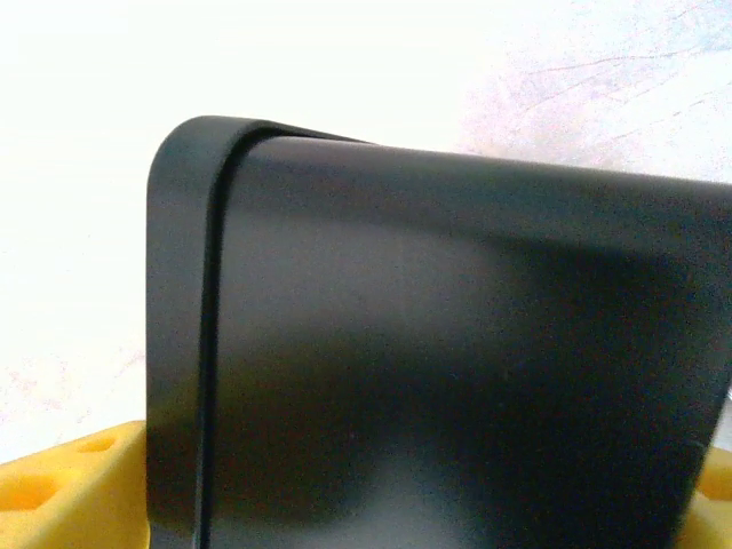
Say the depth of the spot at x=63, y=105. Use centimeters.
Relative to the camera, the spot at x=63, y=105 sits at a depth of 37.2 cm.
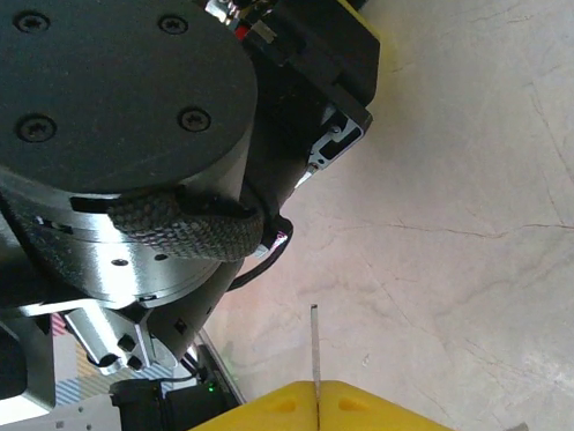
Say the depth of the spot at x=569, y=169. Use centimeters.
Relative to the camera, the spot at x=569, y=169 sits at a depth of 15.1 cm.
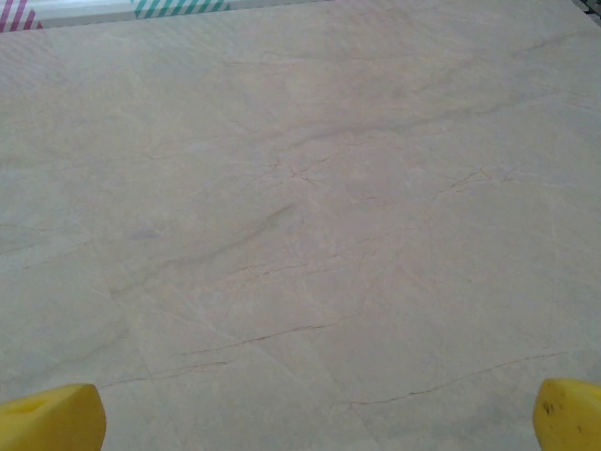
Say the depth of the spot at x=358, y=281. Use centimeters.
Relative to the camera, the spot at x=358, y=281 sits at a depth of 18.7 cm.
